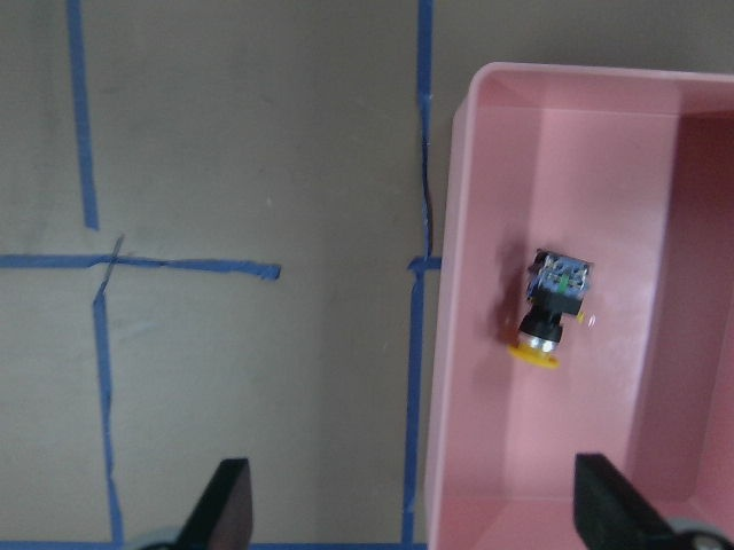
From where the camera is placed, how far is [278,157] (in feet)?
1.233

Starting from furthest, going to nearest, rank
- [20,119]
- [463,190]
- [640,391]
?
[640,391] > [20,119] > [463,190]

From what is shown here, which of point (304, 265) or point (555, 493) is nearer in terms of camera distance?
point (304, 265)

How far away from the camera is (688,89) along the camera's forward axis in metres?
0.297

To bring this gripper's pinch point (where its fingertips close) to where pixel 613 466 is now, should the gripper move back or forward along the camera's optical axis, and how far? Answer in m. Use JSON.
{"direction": "back", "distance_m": 0.026}

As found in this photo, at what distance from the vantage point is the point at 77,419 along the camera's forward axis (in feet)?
1.360

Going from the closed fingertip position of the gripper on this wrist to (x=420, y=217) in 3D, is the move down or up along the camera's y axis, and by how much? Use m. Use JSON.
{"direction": "up", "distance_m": 0.101}

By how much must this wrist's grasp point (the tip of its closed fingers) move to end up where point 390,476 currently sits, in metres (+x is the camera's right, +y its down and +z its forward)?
(0.005, 0.102, 0.265)

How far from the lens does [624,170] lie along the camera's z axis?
1.243 ft

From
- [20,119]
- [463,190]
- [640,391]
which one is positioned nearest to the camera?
[463,190]

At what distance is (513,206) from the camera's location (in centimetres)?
38.2

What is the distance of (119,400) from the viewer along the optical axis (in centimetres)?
41.2

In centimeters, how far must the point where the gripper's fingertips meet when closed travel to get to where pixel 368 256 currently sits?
24.1

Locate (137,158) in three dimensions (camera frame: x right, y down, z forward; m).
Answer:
(-0.163, -0.084, 0.375)

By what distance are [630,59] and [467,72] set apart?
0.370ft

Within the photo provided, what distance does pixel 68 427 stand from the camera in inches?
16.37

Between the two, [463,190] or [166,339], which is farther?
[166,339]

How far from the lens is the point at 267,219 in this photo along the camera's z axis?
385mm

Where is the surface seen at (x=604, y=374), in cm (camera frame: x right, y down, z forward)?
(18.2, 7.5, 40.9)

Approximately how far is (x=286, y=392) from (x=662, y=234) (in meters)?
0.304

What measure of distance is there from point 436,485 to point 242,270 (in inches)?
7.86

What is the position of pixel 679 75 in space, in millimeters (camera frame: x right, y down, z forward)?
(160, -104, 272)

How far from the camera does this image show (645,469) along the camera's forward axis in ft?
1.397

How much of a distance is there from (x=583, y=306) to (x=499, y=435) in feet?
0.391

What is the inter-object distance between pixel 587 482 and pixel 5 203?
0.414 meters

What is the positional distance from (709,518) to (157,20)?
0.554m

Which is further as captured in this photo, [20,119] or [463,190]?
[20,119]
